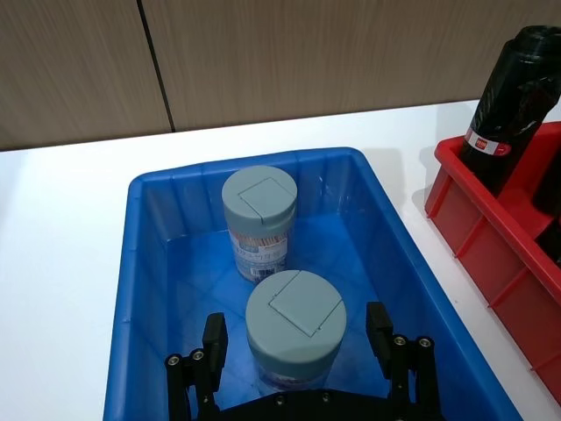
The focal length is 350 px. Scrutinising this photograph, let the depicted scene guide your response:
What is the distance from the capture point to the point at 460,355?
0.550 ft

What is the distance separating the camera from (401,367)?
5.74 inches

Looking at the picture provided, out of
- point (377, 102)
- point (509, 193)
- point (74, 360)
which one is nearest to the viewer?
point (74, 360)

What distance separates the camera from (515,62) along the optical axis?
20.8 cm

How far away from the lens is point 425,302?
19.2 centimetres

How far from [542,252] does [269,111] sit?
1.029ft

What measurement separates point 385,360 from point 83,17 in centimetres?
36.7

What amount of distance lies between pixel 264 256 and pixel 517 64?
0.20 meters

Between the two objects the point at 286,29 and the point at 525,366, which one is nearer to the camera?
the point at 525,366

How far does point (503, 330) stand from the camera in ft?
0.82

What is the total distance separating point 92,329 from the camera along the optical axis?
247mm

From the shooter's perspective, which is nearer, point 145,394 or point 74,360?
point 145,394

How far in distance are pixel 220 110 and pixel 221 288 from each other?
9.10 inches

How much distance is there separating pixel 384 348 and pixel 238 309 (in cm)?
12.7

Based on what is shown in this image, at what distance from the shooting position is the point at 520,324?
234 mm

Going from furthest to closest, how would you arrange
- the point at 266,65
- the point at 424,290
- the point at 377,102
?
the point at 377,102 > the point at 266,65 > the point at 424,290

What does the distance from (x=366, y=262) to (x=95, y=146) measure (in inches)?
12.73

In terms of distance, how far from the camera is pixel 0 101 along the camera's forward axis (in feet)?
1.14

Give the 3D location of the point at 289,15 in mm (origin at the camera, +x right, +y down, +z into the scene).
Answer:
(8, -195, 350)

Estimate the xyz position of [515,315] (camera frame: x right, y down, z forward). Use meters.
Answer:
(0.162, 0.076, 0.237)

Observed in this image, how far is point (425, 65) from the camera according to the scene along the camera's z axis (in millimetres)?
425

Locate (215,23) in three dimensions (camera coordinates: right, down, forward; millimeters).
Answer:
(-66, -181, 340)

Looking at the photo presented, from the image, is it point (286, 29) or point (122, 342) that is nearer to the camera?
point (122, 342)
